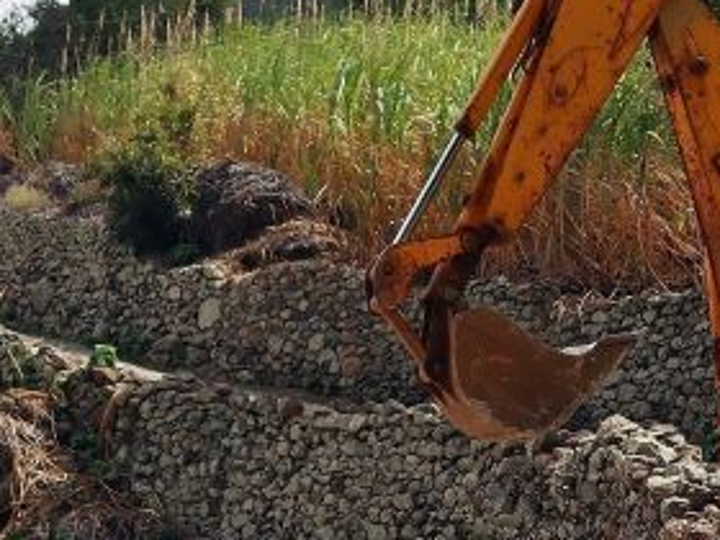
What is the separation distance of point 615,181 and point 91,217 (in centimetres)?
895

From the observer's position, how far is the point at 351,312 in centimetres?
1829

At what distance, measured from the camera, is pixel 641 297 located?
1581cm

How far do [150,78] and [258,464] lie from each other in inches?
344

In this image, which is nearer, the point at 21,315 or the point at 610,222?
the point at 610,222

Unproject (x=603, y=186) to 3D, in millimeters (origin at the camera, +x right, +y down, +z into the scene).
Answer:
(1903, -657, 16258)

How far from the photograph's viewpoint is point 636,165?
16.0 meters

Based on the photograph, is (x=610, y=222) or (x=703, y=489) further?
(x=610, y=222)

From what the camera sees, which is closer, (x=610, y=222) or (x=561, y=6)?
(x=561, y=6)

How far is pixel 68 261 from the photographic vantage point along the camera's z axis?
23.0m

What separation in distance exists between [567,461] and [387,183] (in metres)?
5.51

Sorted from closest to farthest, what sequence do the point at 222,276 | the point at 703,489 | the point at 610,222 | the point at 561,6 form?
the point at 561,6 < the point at 703,489 < the point at 610,222 < the point at 222,276

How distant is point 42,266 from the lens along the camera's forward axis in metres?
23.4

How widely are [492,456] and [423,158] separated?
398 cm

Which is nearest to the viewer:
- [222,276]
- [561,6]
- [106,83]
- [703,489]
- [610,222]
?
[561,6]

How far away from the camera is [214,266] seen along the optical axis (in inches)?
794

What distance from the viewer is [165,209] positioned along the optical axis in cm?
2160

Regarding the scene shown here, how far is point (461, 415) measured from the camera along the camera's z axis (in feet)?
25.7

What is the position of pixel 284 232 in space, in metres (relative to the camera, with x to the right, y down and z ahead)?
(-0.71, -0.35, 19.86)

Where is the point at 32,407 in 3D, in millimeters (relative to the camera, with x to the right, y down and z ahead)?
(-2818, 1191, 18526)

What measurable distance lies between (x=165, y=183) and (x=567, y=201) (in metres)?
6.04

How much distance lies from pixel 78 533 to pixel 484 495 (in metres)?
3.86

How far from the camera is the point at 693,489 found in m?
10.7
